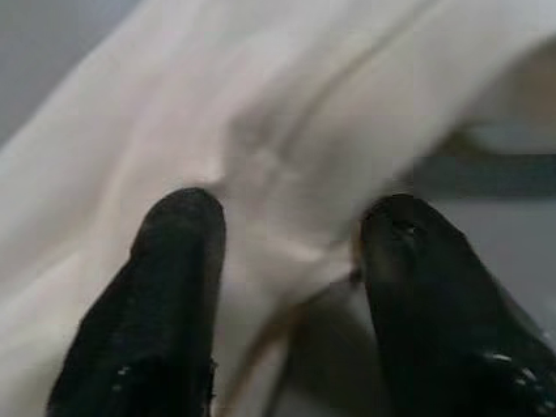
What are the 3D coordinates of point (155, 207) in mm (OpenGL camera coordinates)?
(-22, 0, -93)

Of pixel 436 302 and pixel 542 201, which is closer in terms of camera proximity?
pixel 436 302

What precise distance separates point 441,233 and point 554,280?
0.026m

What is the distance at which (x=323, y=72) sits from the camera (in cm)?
9.5

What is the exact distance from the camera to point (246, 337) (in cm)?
10.6

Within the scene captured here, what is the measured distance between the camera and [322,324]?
0.339ft

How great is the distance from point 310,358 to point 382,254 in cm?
3.0

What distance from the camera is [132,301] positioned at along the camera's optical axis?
6.5 cm

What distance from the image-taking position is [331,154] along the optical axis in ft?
0.315

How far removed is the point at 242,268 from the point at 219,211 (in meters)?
0.017

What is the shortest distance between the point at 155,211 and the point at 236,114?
27 millimetres

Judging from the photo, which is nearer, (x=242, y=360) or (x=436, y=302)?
(x=436, y=302)

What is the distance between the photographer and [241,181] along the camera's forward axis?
0.106 metres

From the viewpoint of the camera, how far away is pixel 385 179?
95 millimetres

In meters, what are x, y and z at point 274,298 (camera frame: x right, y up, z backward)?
(-0.001, -0.018, -0.106)

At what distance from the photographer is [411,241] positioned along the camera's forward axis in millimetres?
80

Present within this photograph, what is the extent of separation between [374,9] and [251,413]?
7.9cm

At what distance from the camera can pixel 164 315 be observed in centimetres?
6.4

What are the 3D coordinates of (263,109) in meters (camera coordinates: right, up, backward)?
(-0.003, 0.019, -0.102)
